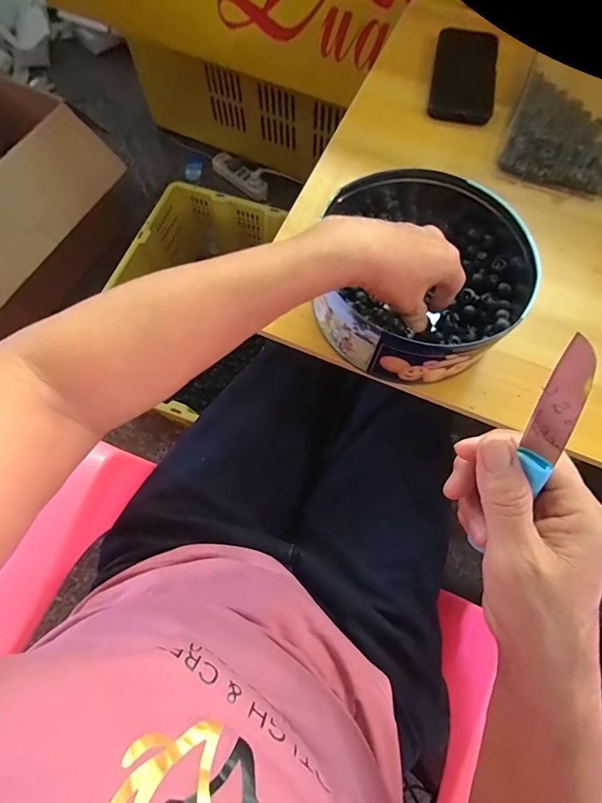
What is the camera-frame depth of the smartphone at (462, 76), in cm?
53.0
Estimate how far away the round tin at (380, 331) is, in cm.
38.0
